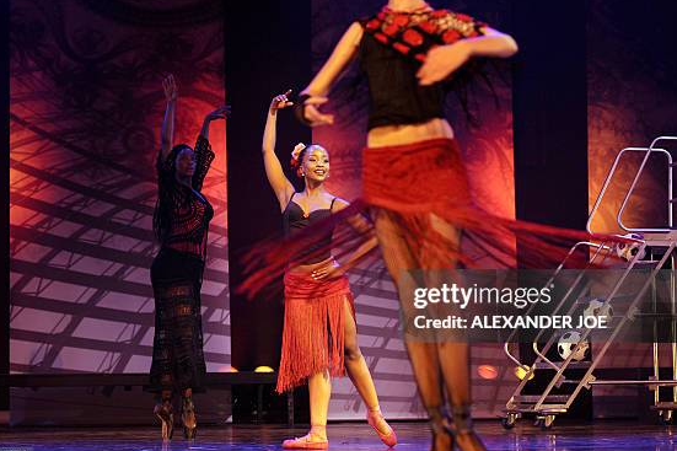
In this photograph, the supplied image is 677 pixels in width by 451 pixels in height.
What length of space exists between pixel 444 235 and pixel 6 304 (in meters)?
9.23

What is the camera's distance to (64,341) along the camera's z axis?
13.7m

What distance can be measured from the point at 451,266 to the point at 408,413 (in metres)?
9.21

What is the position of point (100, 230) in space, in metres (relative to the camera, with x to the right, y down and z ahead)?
(-1.80, 0.04, 13.82)

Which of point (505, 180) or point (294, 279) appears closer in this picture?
point (294, 279)

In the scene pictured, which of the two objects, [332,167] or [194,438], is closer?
[194,438]

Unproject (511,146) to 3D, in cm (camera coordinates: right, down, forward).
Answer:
(133, -60, 1403)

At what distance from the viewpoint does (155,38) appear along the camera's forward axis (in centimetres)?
1410

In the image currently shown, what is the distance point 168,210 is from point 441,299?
5857mm

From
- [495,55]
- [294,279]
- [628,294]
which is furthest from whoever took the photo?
[628,294]

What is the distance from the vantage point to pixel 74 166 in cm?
1382

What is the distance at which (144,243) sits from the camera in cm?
1394

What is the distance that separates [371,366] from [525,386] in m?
1.15

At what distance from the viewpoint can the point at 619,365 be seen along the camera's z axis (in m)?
13.8

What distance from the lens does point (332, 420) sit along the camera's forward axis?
13670mm

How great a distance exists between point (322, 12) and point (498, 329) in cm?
273

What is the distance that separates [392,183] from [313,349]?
4.26 meters

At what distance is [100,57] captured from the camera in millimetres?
14009

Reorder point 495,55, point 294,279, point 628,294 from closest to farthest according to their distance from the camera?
point 495,55
point 294,279
point 628,294

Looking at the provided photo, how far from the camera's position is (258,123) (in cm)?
1351

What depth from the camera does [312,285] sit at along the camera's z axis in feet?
29.7

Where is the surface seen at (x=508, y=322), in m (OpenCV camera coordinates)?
(1.26, 0.72, 13.57)

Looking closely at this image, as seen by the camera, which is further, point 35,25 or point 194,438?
point 35,25
